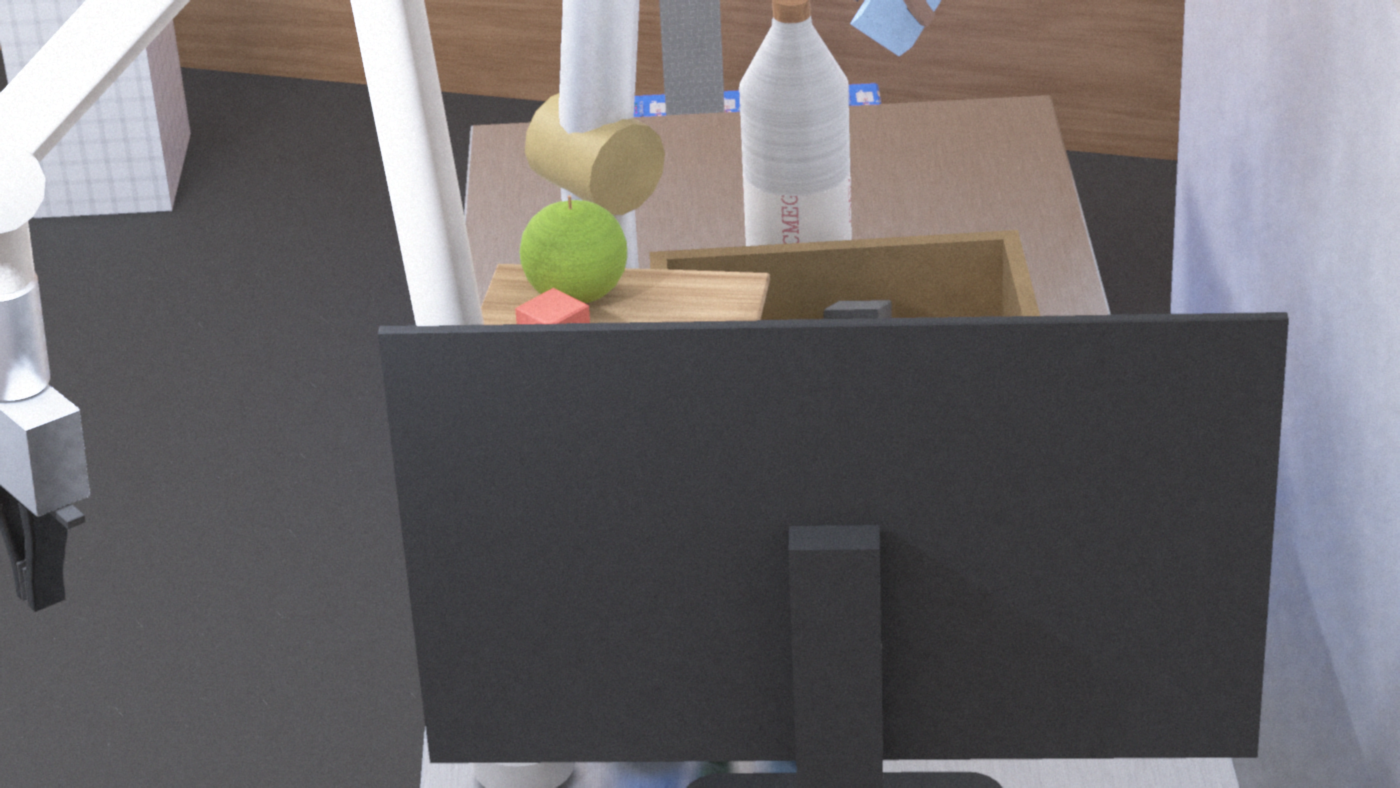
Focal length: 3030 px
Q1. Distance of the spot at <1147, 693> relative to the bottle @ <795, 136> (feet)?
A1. 2.2 ft

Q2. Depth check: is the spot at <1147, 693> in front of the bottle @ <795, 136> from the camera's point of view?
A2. yes

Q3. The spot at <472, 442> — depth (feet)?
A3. 6.0 ft

